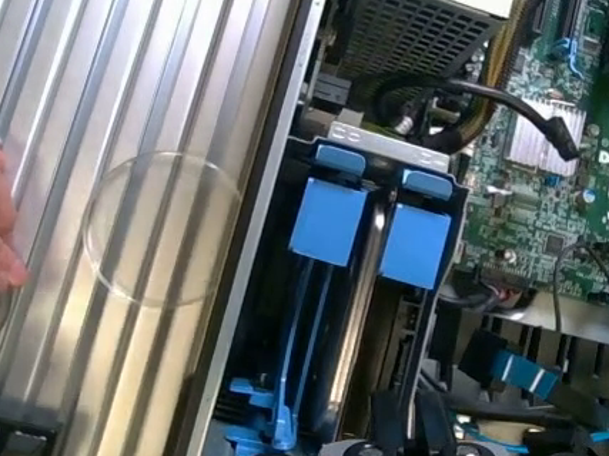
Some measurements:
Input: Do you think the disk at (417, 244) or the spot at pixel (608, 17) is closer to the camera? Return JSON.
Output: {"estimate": "disk at (417, 244)"}
